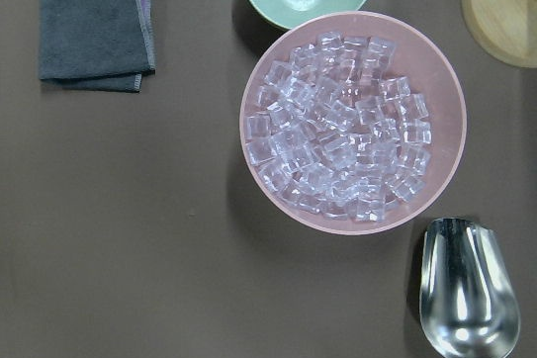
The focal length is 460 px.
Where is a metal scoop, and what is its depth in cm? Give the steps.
Pixel: (470, 311)
Edges: (425, 335), (517, 304)
Size in pixels = √((517 − 425)² + (335 − 304)²) = 97 px
Real size ≈ 9.7 cm
Depth = focal length × real size ÷ size in pixels = 460 × 9.7 ÷ 97 = 46.0 cm
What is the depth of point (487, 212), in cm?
49.5
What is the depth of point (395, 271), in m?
0.500
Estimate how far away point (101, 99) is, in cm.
51.4
